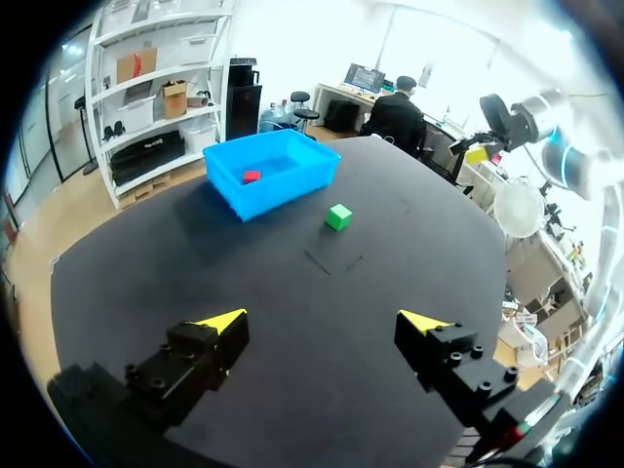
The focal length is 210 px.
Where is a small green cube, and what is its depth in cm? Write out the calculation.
Location: (338, 216)
Opposite edges: (332, 226), (346, 207)
Size in the image = sqrt((346 - 332)**2 + (226 - 207)**2) = 24 px
True size ~ 4.0 cm
Depth = focal length * true size / size in the image = 210 * 4.0 / 24 = 35.0 cm
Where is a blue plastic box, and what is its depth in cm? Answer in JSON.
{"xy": [250, 153], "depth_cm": 40.5}
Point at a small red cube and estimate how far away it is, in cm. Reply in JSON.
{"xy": [250, 175], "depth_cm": 34.5}
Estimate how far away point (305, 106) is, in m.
2.26
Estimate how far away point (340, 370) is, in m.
0.20
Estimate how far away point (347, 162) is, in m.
0.54
